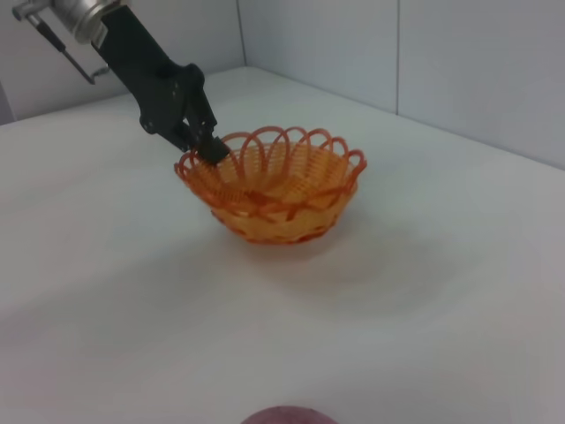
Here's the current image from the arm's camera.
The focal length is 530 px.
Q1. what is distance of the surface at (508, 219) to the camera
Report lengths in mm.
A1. 441 mm

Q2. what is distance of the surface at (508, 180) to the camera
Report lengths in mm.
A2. 500 mm

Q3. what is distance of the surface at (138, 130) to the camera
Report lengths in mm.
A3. 736 mm

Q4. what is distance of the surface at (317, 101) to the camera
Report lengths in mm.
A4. 773 mm

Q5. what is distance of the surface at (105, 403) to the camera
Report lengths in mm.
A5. 307 mm

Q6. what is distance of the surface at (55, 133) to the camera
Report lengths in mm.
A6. 757 mm

